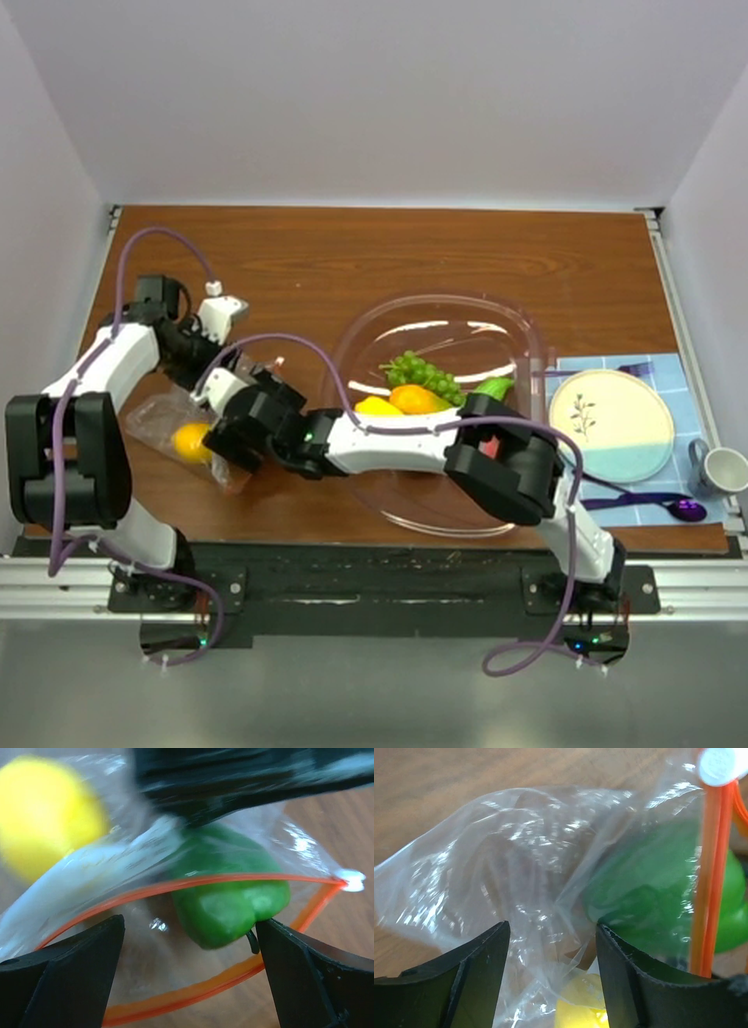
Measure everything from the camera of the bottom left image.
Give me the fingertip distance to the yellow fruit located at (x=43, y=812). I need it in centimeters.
10.0

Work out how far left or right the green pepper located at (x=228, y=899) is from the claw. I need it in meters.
right 0.021

